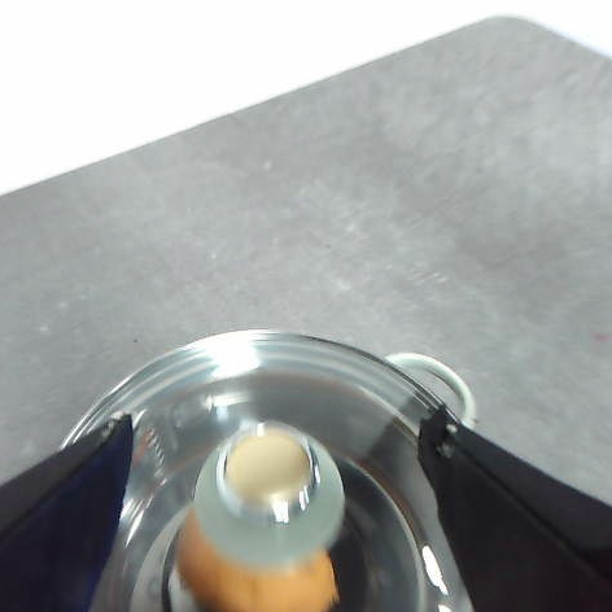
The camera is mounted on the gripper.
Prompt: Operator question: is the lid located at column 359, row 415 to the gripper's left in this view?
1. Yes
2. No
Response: 2

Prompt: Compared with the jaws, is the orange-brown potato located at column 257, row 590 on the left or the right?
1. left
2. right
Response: 1

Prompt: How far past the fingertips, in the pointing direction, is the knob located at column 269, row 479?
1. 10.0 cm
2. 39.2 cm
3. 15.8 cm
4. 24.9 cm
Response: 1

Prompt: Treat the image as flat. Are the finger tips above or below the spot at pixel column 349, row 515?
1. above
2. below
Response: 1

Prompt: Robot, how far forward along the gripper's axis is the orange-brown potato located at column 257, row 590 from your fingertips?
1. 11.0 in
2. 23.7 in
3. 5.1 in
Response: 3

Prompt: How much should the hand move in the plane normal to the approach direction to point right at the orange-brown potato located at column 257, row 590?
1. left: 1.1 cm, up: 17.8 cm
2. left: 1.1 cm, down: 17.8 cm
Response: 2

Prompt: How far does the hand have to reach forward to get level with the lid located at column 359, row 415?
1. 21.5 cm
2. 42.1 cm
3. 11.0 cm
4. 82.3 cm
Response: 1

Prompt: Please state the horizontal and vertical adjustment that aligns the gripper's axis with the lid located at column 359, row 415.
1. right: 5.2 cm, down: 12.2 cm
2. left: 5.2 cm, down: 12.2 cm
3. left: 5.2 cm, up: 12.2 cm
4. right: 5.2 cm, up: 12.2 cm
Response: 1

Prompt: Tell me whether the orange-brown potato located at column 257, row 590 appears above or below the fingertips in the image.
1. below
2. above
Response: 1

